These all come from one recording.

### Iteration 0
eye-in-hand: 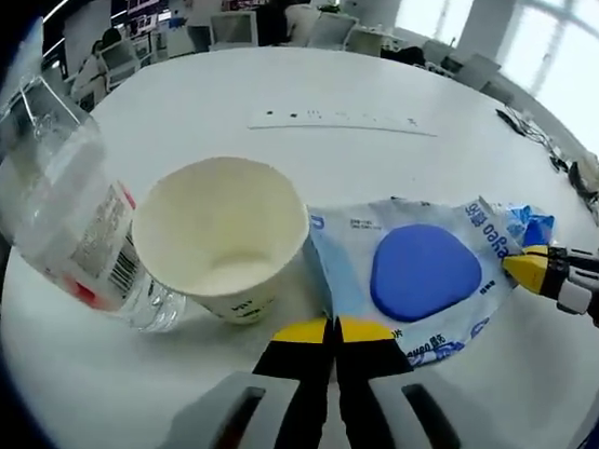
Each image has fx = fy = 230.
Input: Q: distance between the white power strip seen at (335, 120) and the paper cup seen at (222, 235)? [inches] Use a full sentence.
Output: The paper cup seen at (222, 235) lies at a distance from the white power strip seen at (335, 120) of about 9.4 in.
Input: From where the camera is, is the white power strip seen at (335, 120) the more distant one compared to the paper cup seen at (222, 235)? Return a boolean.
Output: True
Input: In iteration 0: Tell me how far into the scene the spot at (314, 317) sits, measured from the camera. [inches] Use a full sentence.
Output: The spot at (314, 317) lies at roughly 5.5 in from the camera.
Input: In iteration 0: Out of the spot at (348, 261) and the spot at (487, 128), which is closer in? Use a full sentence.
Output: When the spot at (348, 261) and the spot at (487, 128) are compared by distance to the camera, the closer is the spot at (348, 261).

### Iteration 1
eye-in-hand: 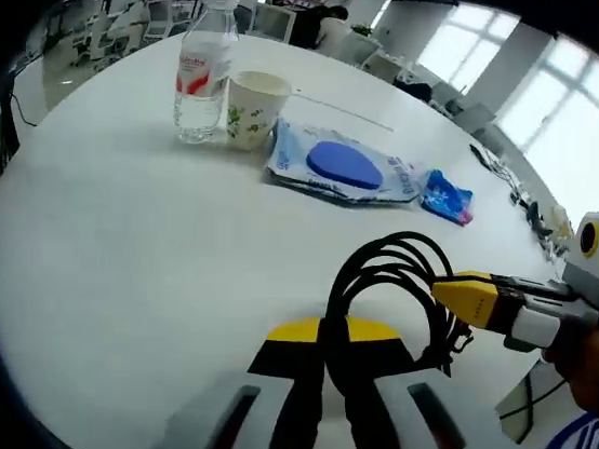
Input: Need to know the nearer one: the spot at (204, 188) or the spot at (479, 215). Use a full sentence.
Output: In the comparison between the spot at (204, 188) and the spot at (479, 215), the closer to the camera is the spot at (204, 188).
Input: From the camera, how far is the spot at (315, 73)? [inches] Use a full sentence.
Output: From where the picture was taken, the spot at (315, 73) is about 21.5 in away.
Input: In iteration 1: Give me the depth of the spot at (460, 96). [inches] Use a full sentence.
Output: The z-distance from the camera to the spot at (460, 96) is 82.7 in.
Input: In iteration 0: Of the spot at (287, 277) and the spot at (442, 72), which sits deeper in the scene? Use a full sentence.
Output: In terms of distance to the camera, between the spot at (287, 277) and the spot at (442, 72) the larger belongs to the spot at (442, 72).
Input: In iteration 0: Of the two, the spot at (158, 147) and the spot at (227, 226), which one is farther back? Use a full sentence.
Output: In terms of distance to the camera, between the spot at (158, 147) and the spot at (227, 226) the larger belongs to the spot at (158, 147).
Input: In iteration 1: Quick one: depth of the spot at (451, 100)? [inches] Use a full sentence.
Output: The camera sees the spot at (451, 100) at a depth of 75.7 in.
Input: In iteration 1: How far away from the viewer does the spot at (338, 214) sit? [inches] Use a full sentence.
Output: The spot at (338, 214) appears at a camera distance of 9.7 in.
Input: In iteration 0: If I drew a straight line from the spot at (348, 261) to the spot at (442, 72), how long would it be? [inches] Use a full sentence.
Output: Measured in 3D, the distance from the spot at (348, 261) to the spot at (442, 72) is 92.3 in.
